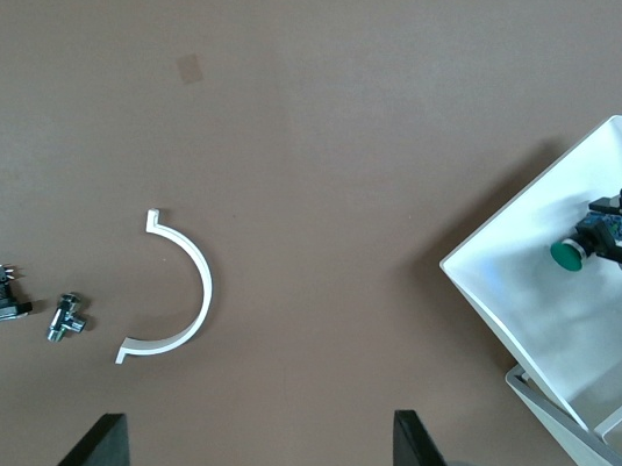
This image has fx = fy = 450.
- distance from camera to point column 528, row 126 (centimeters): 57.2
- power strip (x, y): Not visible.
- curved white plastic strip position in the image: column 207, row 282
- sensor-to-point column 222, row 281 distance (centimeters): 55.5
